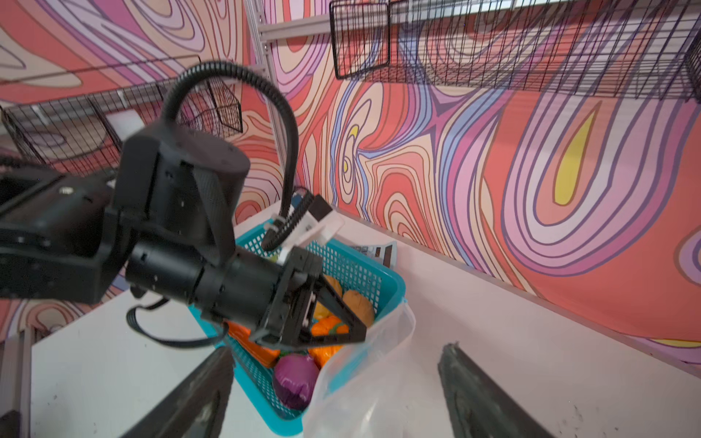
nearer item, the spot at [406, 407] vs the spot at [352, 133] - The spot at [406, 407].
the spot at [222, 216]-to-spot at [379, 224] depth gap - 559 mm.
the spot at [478, 29] distance to camera - 392 mm.
the spot at [324, 283] camera depth - 232 mm.
